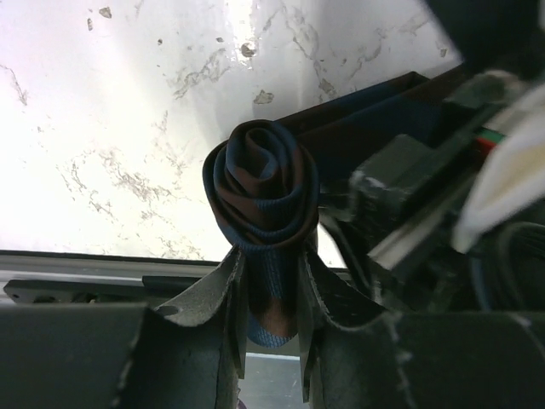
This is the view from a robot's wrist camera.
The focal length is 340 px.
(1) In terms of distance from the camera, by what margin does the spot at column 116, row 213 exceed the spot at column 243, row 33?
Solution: Around 9.3 centimeters deeper.
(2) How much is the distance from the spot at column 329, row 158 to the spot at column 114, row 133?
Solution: About 13.4 centimeters.
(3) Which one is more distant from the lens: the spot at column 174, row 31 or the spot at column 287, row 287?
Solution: Farther: the spot at column 174, row 31
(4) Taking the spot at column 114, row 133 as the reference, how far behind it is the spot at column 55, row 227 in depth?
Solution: The spot at column 55, row 227 is farther by 6.6 centimeters.
